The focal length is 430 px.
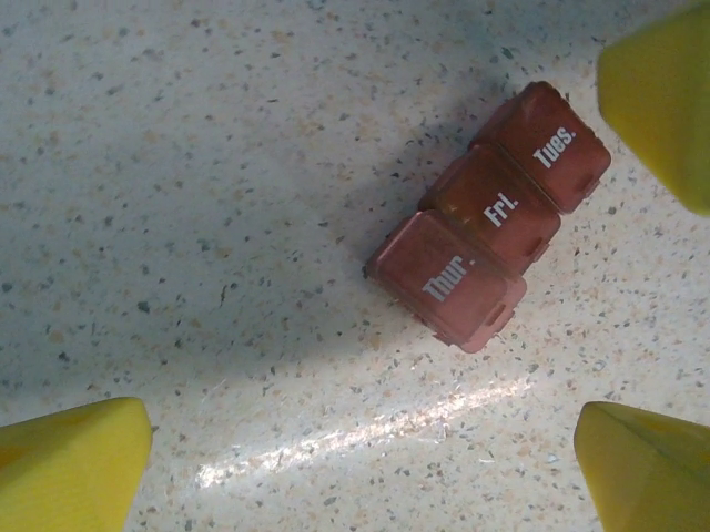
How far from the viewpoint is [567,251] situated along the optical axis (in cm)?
16.7

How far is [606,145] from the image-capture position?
0.17 meters

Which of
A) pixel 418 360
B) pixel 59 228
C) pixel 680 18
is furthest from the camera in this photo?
pixel 418 360

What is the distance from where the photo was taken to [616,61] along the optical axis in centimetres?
8.6

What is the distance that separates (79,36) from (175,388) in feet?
0.37

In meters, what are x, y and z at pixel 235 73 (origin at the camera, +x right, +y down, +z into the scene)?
(-0.039, -0.062, 0.140)

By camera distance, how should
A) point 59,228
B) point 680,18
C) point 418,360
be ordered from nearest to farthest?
point 680,18 < point 59,228 < point 418,360

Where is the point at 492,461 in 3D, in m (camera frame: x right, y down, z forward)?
(0.052, 0.075, 0.163)

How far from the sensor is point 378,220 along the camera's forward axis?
15.2 cm

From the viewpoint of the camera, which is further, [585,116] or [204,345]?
[585,116]

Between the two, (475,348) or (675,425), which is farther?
(475,348)

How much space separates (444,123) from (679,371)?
0.474ft

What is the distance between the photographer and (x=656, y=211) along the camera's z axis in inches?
6.90

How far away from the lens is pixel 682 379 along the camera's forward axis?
7.11 inches

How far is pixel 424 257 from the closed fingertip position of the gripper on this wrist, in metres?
0.06

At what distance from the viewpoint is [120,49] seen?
0.434ft

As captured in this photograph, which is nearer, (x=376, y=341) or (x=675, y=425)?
(x=675, y=425)

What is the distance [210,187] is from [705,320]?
20.7 cm

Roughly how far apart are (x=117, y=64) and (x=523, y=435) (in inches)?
7.54

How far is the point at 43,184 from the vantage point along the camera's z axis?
13.0 centimetres

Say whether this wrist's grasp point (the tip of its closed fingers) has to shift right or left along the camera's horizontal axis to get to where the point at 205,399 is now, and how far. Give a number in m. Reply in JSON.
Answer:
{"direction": "left", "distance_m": 0.050}

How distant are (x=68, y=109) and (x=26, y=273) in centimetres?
5.2

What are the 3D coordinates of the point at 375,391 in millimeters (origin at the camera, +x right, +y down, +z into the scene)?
(7, 45, 153)

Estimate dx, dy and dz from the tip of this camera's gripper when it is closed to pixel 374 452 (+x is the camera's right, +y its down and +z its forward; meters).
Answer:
(0.006, 0.033, 0.061)

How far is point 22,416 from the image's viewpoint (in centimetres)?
13.1

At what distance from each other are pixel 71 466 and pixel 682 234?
0.22m

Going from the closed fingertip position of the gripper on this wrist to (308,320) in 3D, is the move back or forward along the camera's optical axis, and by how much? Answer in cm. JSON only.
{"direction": "forward", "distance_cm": 5.5}
